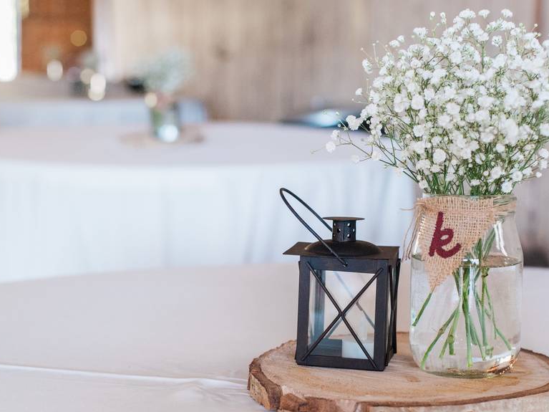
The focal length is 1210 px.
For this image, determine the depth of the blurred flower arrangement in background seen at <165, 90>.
3.72m
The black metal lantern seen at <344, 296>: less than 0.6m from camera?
Nope
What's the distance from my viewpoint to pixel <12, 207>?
2.26m
